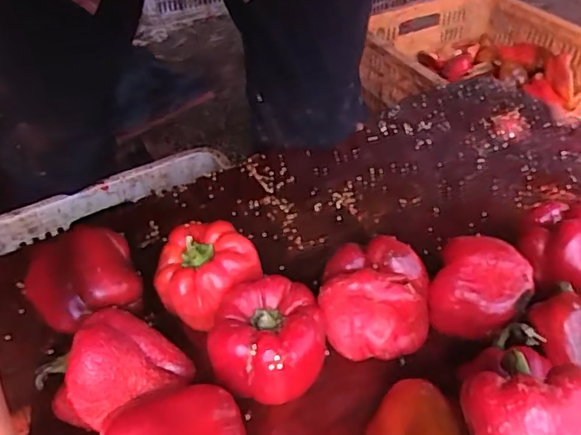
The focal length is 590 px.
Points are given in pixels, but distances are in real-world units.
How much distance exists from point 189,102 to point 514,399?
821 millimetres

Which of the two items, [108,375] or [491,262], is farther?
[491,262]

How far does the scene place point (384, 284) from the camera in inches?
16.94

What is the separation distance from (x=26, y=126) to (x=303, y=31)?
12.28 inches

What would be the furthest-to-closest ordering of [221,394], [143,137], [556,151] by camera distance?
1. [143,137]
2. [556,151]
3. [221,394]

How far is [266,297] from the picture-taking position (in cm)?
45.5

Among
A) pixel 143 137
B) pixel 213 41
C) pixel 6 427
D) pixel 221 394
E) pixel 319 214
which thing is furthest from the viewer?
pixel 213 41

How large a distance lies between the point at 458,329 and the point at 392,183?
0.765 feet

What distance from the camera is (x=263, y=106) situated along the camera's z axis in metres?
0.690

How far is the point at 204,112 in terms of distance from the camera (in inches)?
58.55

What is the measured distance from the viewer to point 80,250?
0.473m

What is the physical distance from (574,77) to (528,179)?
1.784 ft

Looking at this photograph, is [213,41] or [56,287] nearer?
[56,287]

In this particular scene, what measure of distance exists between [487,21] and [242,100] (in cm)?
62.7

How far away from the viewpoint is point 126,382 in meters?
0.411

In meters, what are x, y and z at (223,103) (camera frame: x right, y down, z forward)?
(-0.176, -0.296, 1.522)

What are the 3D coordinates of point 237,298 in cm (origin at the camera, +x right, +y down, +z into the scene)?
(-4.0, 6.3, 45.0)

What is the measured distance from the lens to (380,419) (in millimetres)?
379

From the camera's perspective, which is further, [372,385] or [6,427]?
[372,385]

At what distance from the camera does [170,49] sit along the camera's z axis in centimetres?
170.9

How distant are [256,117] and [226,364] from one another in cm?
36.7

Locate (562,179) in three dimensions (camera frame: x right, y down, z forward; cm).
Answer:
(29.9, -4.2, 64.3)

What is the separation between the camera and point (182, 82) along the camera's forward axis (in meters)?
1.048
